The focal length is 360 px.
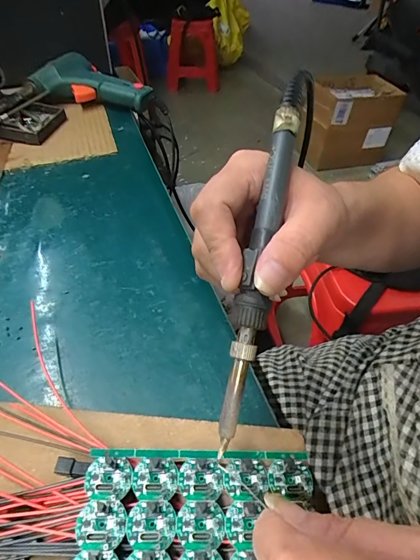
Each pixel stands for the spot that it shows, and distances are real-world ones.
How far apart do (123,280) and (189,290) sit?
0.052m

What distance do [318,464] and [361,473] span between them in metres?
0.034

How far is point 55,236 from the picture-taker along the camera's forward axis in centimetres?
32.2

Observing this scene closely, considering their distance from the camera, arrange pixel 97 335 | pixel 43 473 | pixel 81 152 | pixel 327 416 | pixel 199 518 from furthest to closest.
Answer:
pixel 81 152, pixel 327 416, pixel 97 335, pixel 43 473, pixel 199 518

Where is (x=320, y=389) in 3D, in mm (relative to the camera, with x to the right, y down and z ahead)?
(105, 104, 347)

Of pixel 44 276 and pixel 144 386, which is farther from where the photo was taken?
pixel 44 276

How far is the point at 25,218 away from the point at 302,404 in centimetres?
31.3

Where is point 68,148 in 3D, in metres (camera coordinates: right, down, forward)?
(-0.161, -0.150, 0.414)

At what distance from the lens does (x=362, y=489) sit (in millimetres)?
291

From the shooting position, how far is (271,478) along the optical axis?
0.587 feet

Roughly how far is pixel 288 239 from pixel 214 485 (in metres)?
0.122

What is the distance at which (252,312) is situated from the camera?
17.8 centimetres

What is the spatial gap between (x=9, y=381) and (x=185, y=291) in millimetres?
131

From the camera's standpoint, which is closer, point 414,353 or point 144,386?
point 144,386

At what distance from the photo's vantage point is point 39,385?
0.749ft

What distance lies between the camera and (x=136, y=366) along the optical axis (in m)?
0.236

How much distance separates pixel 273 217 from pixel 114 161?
0.276m

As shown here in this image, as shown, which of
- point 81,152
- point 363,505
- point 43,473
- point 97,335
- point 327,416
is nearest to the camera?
point 43,473

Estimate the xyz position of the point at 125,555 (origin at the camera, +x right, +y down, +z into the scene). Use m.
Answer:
(-0.036, 0.117, 0.155)

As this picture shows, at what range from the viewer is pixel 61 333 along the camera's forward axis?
25.4cm

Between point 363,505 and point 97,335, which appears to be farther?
point 363,505

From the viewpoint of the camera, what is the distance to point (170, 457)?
0.182 metres

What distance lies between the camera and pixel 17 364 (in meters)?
0.239
